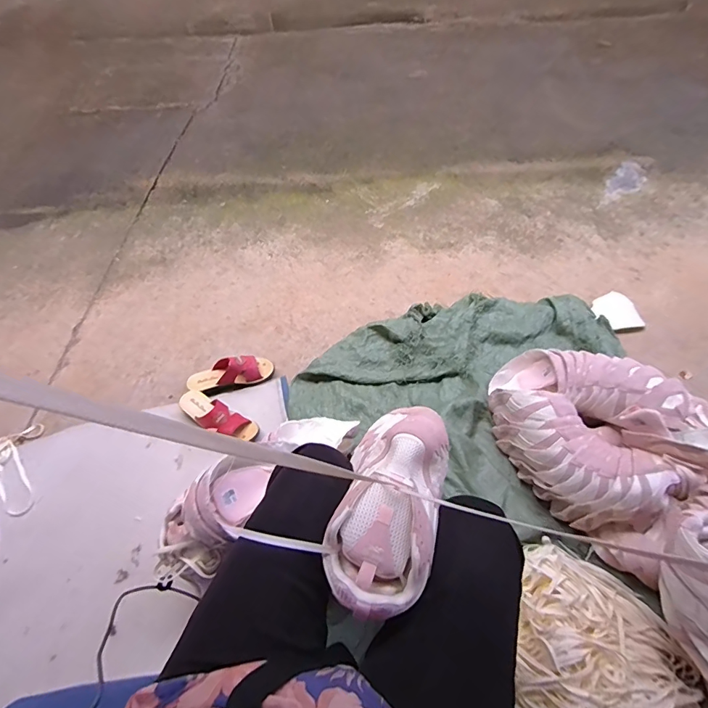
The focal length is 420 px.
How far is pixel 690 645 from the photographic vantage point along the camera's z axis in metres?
0.668

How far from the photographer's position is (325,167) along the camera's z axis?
201.2cm

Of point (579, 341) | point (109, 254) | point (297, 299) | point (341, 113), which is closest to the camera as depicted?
point (579, 341)

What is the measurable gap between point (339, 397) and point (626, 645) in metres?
0.761

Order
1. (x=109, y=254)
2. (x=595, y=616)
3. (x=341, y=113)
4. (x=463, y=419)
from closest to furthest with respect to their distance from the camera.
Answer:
1. (x=595, y=616)
2. (x=463, y=419)
3. (x=109, y=254)
4. (x=341, y=113)

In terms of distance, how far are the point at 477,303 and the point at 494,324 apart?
86mm

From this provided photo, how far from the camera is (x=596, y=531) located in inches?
33.87

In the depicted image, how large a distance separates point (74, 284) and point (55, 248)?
300mm

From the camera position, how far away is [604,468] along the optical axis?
2.704 feet

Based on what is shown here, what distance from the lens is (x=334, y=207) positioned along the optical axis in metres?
1.790

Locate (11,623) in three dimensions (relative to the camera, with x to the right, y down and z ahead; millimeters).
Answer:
(-657, 517, 807)

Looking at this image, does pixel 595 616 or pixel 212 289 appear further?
pixel 212 289

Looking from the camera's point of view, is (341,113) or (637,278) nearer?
(637,278)

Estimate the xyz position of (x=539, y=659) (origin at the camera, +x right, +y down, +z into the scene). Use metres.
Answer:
(0.316, 0.521, 0.717)

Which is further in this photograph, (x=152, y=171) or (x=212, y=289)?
(x=152, y=171)

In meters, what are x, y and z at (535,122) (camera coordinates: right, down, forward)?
(1.003, -1.276, 2.321)

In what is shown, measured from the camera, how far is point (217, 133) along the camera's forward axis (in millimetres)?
2294

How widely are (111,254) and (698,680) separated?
6.459 feet

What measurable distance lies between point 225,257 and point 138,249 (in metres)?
0.341

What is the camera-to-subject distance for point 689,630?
0.665 m

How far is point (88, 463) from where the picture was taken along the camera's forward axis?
1.004 m

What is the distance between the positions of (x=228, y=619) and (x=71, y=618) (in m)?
0.563

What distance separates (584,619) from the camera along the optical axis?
753 mm
